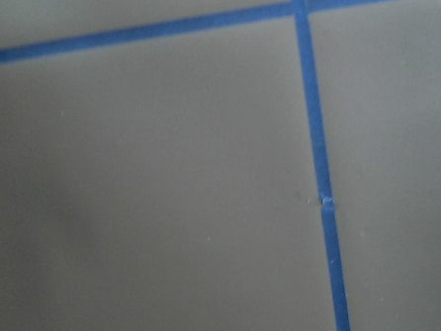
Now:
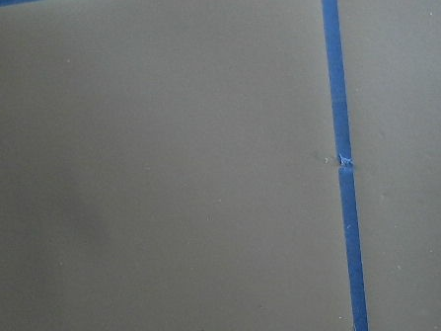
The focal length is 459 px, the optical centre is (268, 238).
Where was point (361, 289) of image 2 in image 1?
[346, 320]
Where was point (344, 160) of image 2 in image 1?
[325, 200]
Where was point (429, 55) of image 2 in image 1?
[402, 101]
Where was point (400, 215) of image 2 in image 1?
[380, 250]
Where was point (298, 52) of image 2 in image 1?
[279, 101]
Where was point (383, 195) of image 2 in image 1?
[363, 231]
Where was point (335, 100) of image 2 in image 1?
[316, 144]
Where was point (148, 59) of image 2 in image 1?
[140, 111]
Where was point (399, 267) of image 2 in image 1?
[381, 299]
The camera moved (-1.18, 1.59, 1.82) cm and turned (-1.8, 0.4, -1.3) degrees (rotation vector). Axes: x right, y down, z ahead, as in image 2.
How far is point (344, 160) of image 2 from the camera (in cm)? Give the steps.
Same point in image 1: (325, 200)
Lens distortion: small
With the camera's turn undone = (325, 200) rotated by (1.8, -0.4, 1.3) degrees = (323, 187)
Parallax in y = 187 - 160 = 27 px
Pixels from centre = 187 - 238 = -51 px
Depth = (focal length × move down - pixels from centre × move ahead) / parallax = (459 × 1.59 - (-51) × 1.82) / 27 = (729.81 - (-92.82)) / 27 = 822.63 / 27 = 30.5 cm
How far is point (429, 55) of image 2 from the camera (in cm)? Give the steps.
Same point in image 1: (402, 101)
Lens distortion: small
With the camera's turn undone = (402, 101) rotated by (1.8, -0.4, 1.3) degrees = (403, 89)
Parallax in y = 89 - 55 = 34 px
Pixels from centre = 89 - 238 = -149 px
Depth = (focal length × move down - pixels from centre × move ahead) / parallax = (459 × 1.59 - (-149) × 1.82) / 34 = (729.81 - (-271.18)) / 34 = 1000.99 / 34 = 29.4 cm
